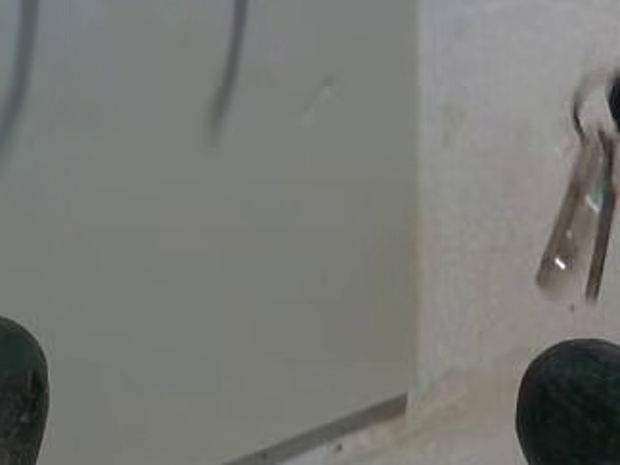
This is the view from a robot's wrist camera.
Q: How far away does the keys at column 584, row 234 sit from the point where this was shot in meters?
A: 0.345 m
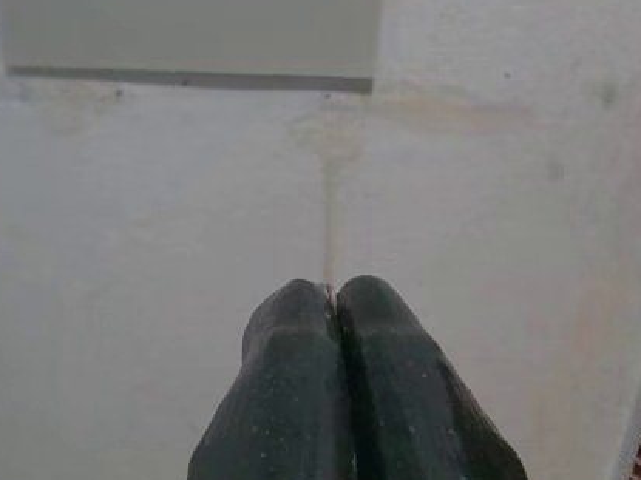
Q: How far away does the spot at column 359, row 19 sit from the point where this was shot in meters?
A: 0.444 m
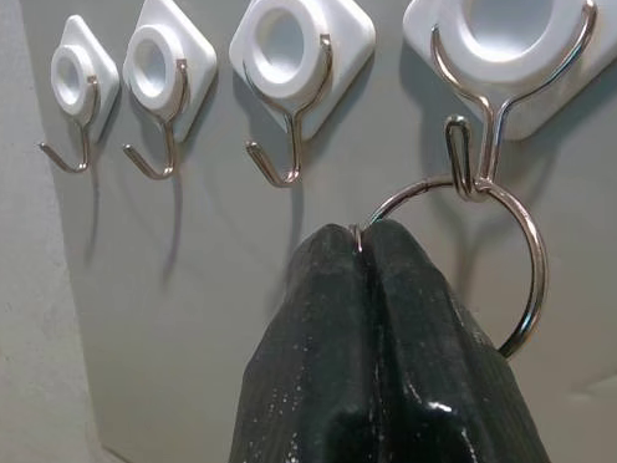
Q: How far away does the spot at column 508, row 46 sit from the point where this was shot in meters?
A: 0.101 m
